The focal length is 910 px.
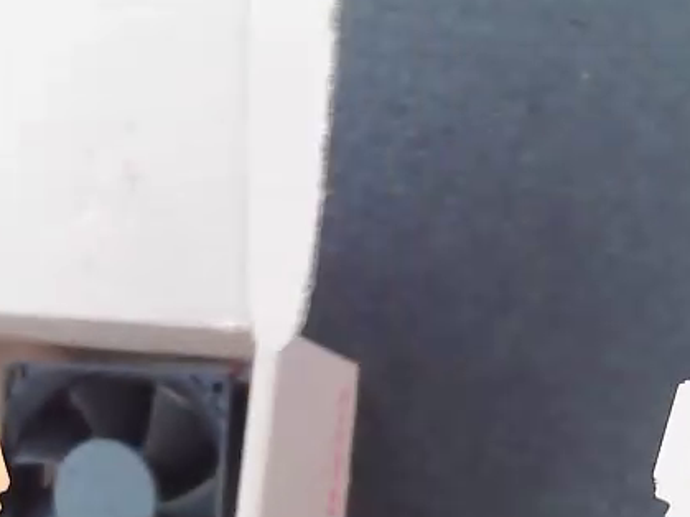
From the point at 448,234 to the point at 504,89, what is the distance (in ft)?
0.19

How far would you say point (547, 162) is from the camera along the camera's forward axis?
31.7 cm

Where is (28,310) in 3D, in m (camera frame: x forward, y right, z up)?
(0.253, -0.093, -0.015)

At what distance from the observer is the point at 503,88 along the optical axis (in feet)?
1.07

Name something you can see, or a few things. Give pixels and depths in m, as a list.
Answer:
- lid (63,104): 0.244 m
- side wall (293,483): 0.251 m

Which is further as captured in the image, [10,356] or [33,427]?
[10,356]

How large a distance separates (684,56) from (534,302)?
0.11m

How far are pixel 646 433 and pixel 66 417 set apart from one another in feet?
0.67

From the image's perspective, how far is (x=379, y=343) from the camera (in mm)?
317

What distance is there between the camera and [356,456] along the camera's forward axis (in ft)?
1.01

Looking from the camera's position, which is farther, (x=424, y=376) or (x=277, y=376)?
(x=424, y=376)

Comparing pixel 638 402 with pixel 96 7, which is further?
pixel 638 402

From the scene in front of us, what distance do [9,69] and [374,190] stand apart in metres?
0.14

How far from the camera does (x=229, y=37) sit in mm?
230

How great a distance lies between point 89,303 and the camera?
0.25 meters

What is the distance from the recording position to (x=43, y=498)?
1.001 ft

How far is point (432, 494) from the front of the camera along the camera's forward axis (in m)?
0.30

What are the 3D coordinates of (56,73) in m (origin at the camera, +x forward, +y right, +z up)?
(0.244, -0.082, 0.053)
